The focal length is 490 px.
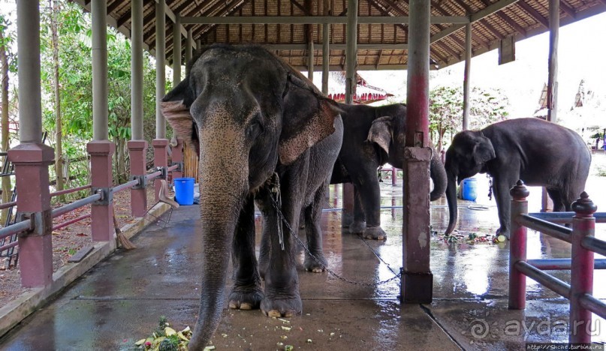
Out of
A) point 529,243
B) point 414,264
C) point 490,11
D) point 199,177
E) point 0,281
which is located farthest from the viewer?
point 490,11

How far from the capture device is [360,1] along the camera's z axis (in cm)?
1535

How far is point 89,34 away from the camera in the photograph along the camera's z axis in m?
11.3

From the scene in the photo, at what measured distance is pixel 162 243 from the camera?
665cm

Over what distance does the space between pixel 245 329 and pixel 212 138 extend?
153cm

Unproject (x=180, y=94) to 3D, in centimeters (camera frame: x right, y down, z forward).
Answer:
(-92, -60, 368)

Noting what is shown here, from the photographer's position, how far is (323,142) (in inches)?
199

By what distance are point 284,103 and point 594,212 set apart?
2.11 meters

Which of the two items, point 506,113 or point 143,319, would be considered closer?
point 143,319

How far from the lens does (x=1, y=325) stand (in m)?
3.43

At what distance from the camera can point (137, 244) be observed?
661cm

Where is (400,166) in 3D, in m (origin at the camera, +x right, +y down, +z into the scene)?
(1.44, -0.14, 7.26)

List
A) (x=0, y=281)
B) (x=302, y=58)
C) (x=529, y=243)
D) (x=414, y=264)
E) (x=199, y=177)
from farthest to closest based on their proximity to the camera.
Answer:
1. (x=302, y=58)
2. (x=529, y=243)
3. (x=0, y=281)
4. (x=414, y=264)
5. (x=199, y=177)

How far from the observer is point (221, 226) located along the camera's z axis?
9.28 feet

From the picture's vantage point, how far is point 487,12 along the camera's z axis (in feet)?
38.2

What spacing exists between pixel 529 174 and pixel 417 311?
446cm

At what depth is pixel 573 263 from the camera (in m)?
2.81

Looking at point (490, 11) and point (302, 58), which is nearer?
point (490, 11)

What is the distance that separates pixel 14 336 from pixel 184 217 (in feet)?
17.4

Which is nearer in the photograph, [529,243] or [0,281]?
[0,281]

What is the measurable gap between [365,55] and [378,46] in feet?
8.54

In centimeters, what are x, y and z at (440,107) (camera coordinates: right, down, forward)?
(567, -281, 2033)

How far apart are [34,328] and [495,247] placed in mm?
5461
